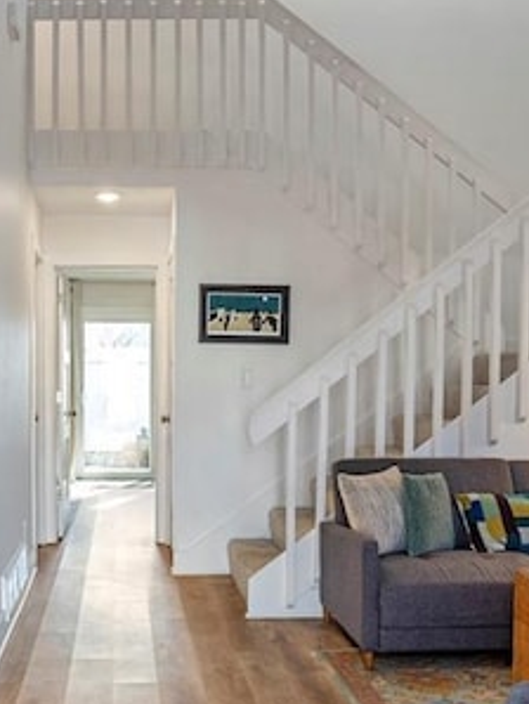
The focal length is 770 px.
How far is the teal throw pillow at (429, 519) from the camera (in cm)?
358.6
